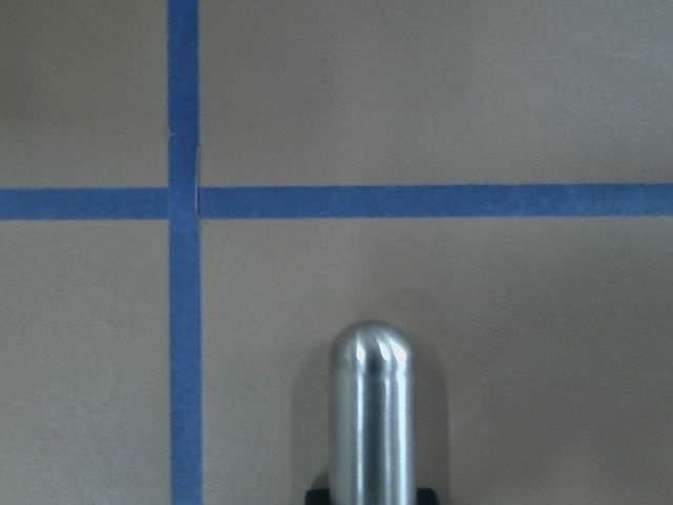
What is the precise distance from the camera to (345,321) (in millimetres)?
151

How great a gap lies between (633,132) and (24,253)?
192 millimetres

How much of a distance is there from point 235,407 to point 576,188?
0.410 ft

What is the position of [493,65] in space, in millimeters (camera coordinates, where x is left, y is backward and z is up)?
(-48, -149, 58)

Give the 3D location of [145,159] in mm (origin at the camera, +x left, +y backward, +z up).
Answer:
(59, -152, 30)

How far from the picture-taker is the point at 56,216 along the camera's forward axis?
15.3 cm

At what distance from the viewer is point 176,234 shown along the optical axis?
0.499 feet

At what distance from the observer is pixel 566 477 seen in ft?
0.494

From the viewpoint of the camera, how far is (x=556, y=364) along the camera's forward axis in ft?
0.492

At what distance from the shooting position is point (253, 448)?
153 mm

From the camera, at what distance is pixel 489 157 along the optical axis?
149 mm

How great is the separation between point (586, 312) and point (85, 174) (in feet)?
0.526

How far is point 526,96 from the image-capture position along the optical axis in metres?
0.149

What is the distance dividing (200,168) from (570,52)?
11.8cm

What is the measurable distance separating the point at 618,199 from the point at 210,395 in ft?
0.456

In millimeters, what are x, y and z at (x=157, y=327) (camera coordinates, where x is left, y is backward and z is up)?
(56, -153, -23)

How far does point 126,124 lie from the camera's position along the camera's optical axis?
15.2 cm

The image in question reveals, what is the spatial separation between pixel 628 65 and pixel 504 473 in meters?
0.130
